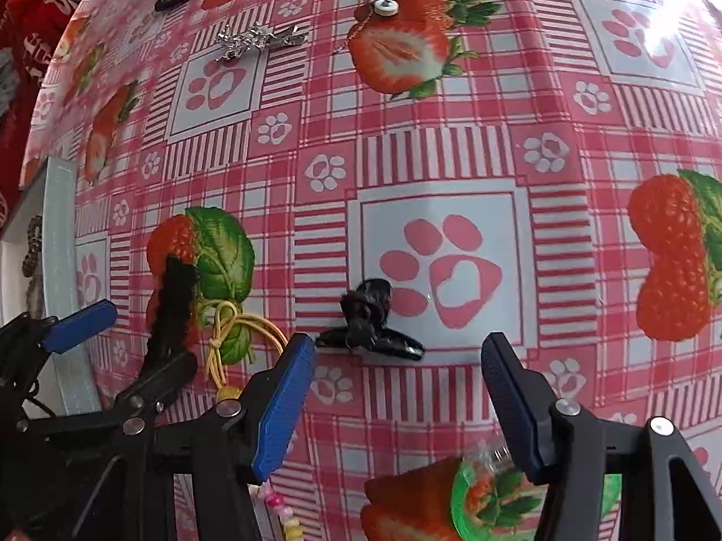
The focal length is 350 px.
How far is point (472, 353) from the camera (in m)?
0.129
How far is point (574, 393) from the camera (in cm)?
11.9
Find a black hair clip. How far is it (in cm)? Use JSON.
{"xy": [366, 307], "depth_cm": 12.2}
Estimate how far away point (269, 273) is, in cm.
14.9
